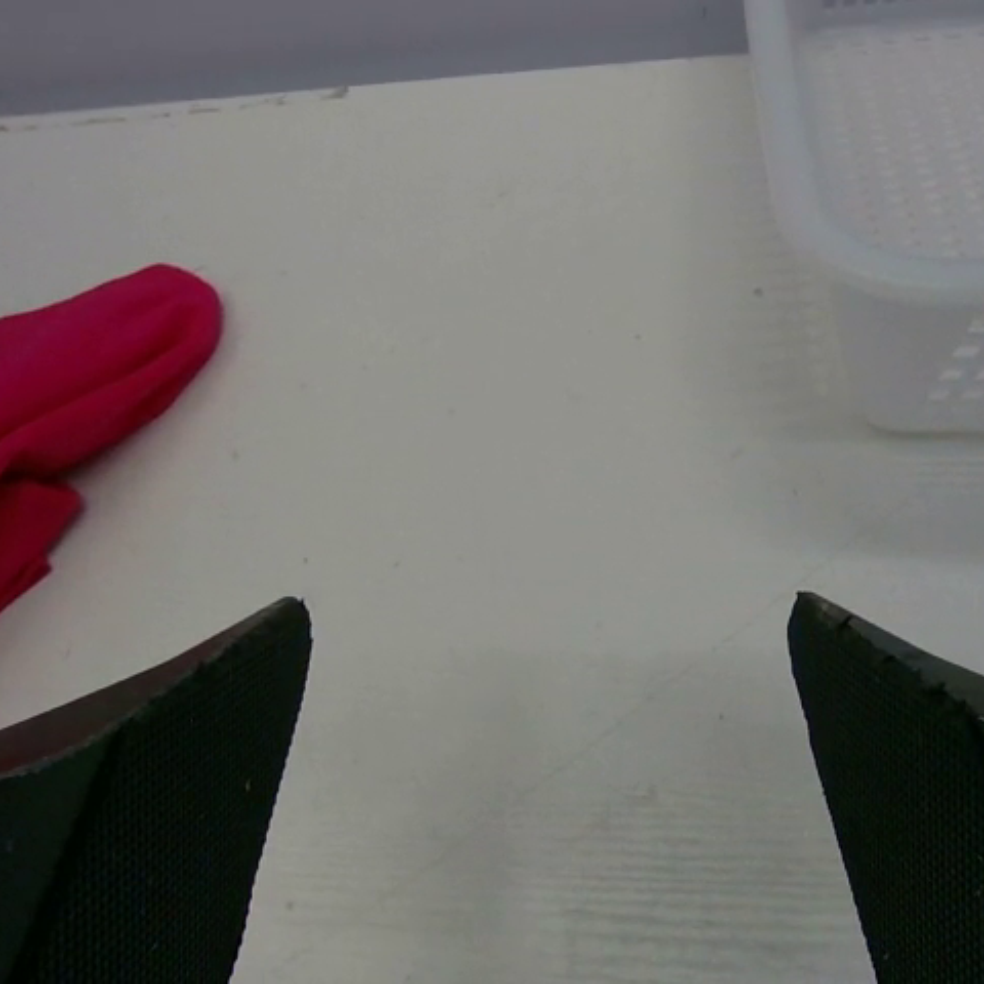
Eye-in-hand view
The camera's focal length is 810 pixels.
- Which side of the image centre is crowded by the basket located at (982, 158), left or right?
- Right
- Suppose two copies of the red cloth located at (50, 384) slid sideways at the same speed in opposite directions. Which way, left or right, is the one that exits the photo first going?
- Left
